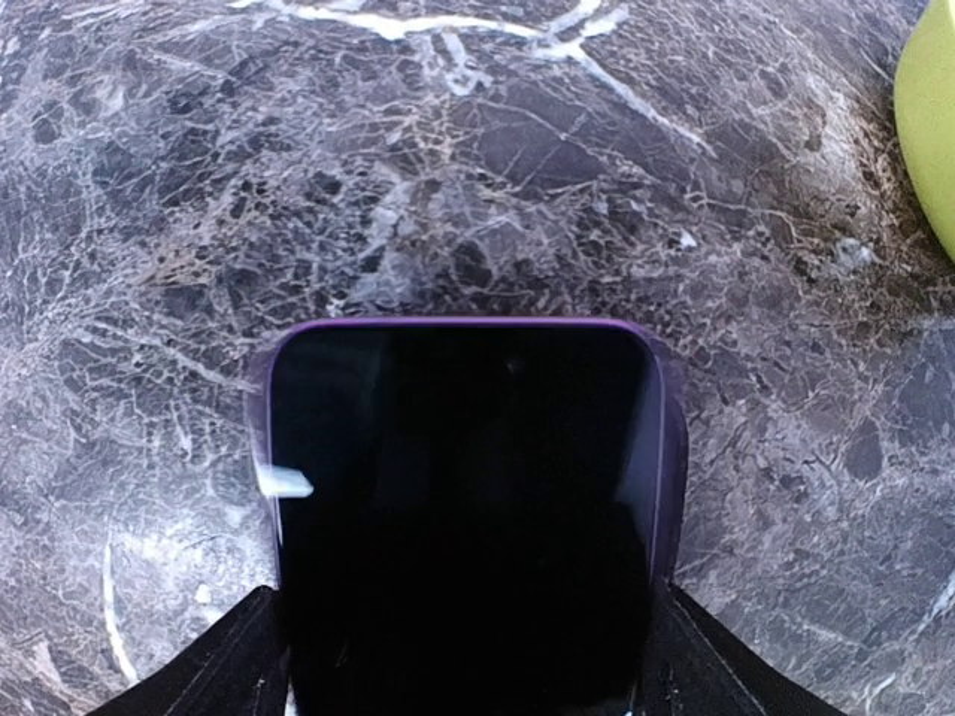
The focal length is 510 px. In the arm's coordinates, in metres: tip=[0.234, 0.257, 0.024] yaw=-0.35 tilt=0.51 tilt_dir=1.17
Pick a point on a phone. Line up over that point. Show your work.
Phone: at (475, 476)
Spot straight below the gripper: (465, 619)
Error right in the picture ≈ 0.002 m
Error up in the picture ≈ 0.030 m
Picture right, in the arm's axes = (cos(yaw), sin(yaw)) = (cos(-0.35), sin(-0.35)) = (0.939, -0.343)
Picture up, in the arm's axes = (-sin(yaw), cos(yaw)) = (0.343, 0.939)
Move = error right × picture right + error up × picture up = 0.002 × (0.939, -0.343) + 0.030 × (0.343, 0.939) = (0.012, 0.027) m
Target = tip + move = (0.234, 0.257) + (0.012, 0.027) = (0.246, 0.284) m
Length of the move = √(0.012² + 0.027²) = 0.030 m
Lined up before the move (within 0.02 m)? 0.030 ≥ 0.02, so no
